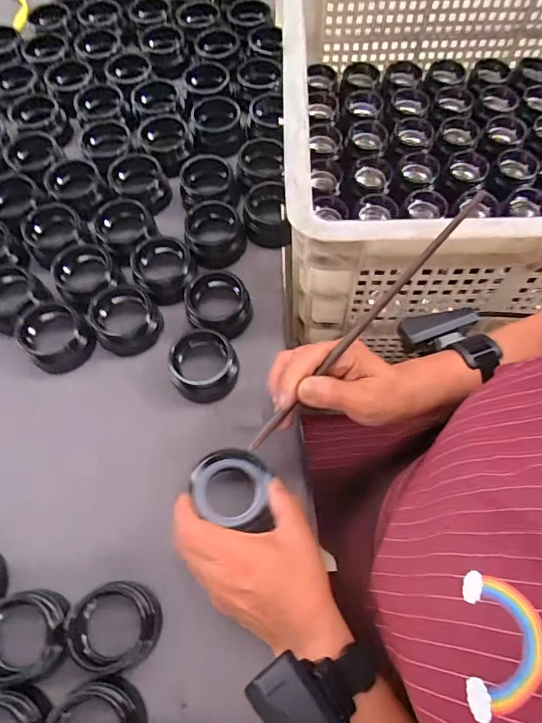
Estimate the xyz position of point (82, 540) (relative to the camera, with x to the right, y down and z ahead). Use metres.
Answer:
(-0.168, 0.164, 0.382)

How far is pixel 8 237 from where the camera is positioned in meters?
0.527

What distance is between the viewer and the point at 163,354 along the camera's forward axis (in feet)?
1.544

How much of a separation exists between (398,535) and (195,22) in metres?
0.751

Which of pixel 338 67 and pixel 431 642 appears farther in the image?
pixel 338 67

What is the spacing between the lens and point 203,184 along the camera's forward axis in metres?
0.566

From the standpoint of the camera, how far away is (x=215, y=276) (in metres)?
0.482

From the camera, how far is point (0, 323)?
472 mm

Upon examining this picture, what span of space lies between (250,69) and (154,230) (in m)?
0.287

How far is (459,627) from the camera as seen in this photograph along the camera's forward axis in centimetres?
20.8

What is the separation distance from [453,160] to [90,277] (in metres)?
0.542

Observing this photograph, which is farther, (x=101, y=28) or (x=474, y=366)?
(x=101, y=28)

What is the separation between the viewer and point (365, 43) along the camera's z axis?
2.565 feet

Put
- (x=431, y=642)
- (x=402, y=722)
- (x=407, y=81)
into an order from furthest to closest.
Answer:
(x=407, y=81), (x=402, y=722), (x=431, y=642)

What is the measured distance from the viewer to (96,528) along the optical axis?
15.19 inches

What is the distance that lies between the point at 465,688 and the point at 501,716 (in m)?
0.021

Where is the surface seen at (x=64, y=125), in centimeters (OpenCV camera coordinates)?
(-27.1, -30.3, 63.6)

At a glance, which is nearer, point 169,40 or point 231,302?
point 231,302

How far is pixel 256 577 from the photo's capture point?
0.288 metres

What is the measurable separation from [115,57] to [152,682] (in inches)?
30.24

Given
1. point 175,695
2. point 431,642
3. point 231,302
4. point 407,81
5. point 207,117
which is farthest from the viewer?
point 407,81

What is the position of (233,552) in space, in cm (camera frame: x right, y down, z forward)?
(-2.6, 13.6, 29.3)

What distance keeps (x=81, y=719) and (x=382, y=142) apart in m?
0.806
